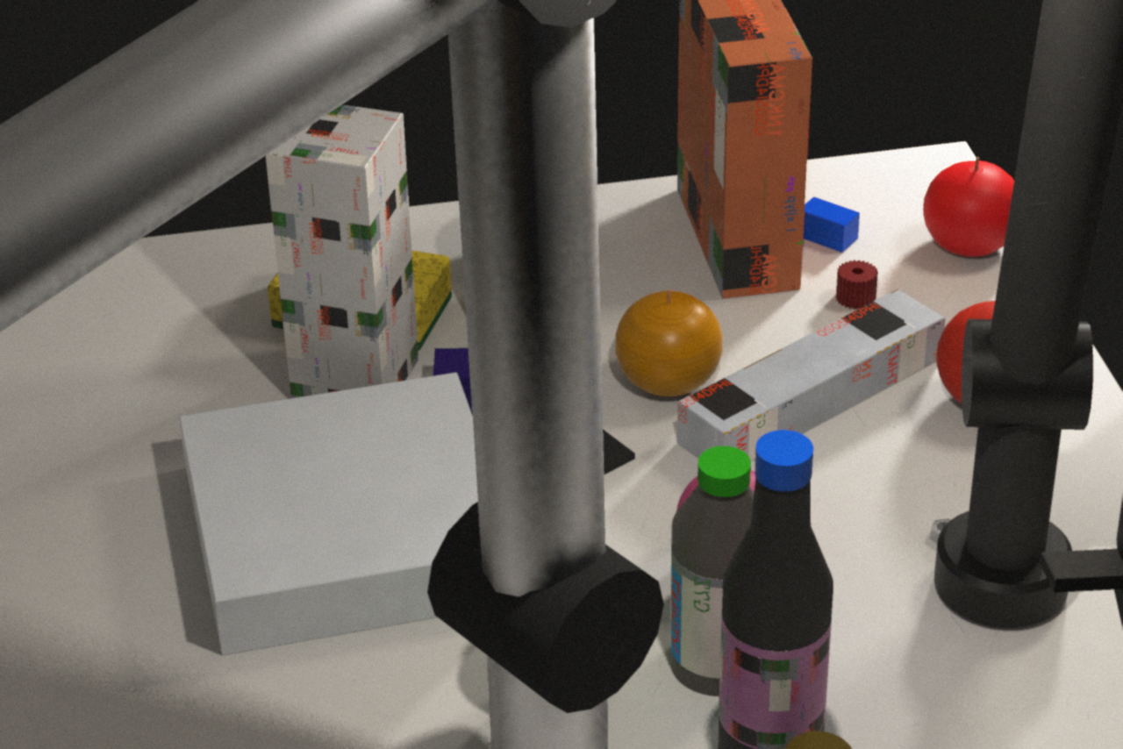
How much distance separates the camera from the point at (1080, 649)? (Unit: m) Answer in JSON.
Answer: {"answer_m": 1.47}
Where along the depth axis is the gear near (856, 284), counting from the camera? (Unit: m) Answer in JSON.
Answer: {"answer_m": 1.75}
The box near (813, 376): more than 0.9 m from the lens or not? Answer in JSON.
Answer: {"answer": true}
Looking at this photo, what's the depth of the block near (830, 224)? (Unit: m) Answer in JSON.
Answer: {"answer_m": 1.81}
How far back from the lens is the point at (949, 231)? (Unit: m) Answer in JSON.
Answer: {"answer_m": 1.78}
